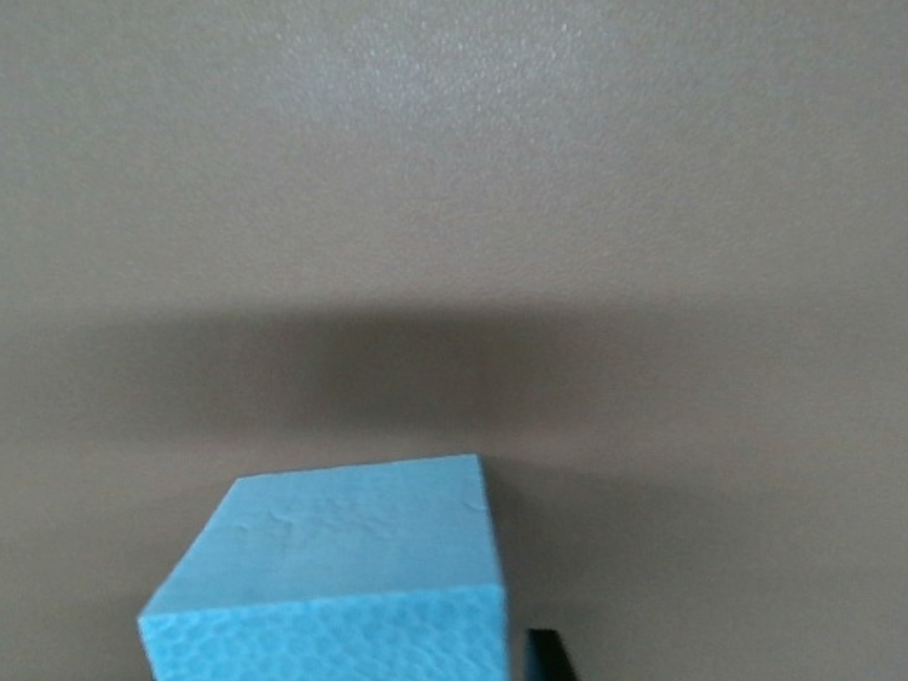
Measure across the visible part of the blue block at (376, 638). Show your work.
Real span ≈ 5.7 cm
Endpoints: (147, 651), (504, 631)
Span in pixels = sqrt((504 - 147)^2 + (651 - 631)^2) = 358 px
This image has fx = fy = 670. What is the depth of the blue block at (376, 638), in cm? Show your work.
Depth = focal length * real span / span in pixels = 670 * 5.7 / 358 = 10.7 cm
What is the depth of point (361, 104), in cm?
13.3
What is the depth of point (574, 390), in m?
0.15
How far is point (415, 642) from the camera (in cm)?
10.7
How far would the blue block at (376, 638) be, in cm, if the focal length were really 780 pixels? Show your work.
Depth = focal length * real span / span in pixels = 780 * 5.7 / 358 = 12.4 cm
